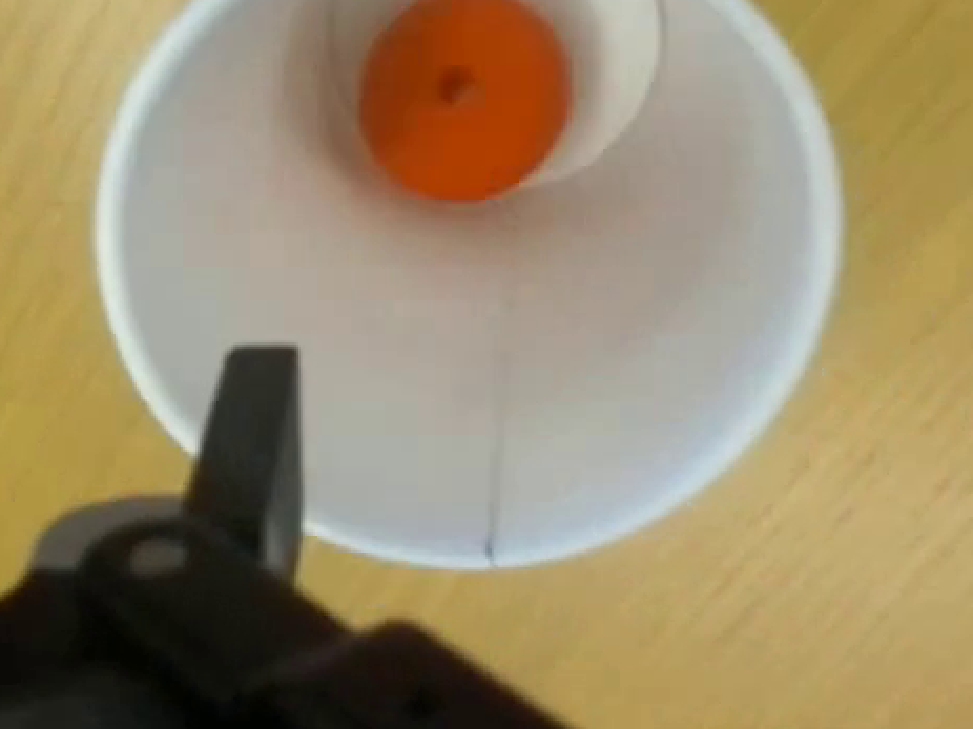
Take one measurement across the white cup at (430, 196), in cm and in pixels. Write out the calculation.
Physical span ≈ 8.6 cm
Endpoints: (171, 25), (770, 421)
Span in pixels = √((770 − 171)² + (421 − 25)²) = 718 px
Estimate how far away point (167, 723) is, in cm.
10.7
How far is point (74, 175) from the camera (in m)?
0.305
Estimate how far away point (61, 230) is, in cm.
31.0
